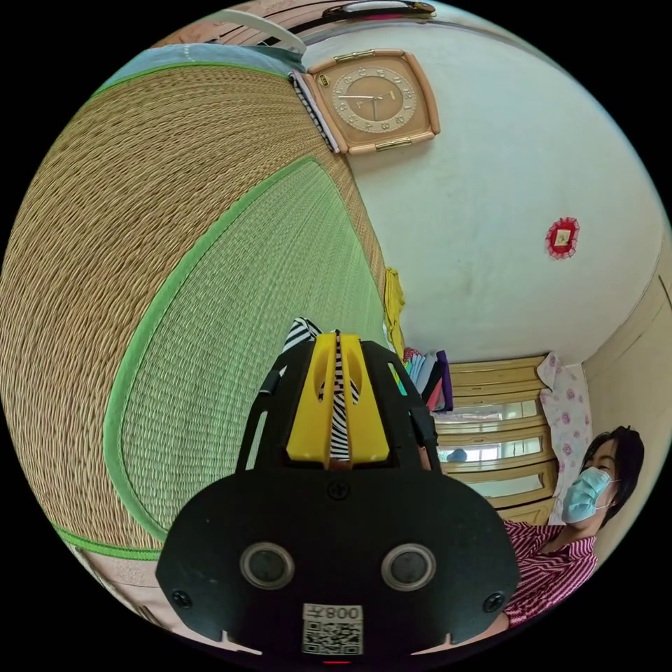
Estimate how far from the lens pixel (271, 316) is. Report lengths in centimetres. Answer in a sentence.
The distance from the camera to pixel (271, 316) comes out to 31.0 cm.
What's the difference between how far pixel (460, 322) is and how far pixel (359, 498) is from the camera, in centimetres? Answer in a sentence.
The extra depth of pixel (460, 322) over pixel (359, 498) is 169.2 cm.
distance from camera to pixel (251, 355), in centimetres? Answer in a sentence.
From the viewpoint of this photo, pixel (251, 355) is 26.6 cm away.
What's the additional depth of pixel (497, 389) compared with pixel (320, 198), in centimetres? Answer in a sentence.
The difference in camera distance, pixel (497, 389) minus pixel (320, 198), is 148.3 cm.
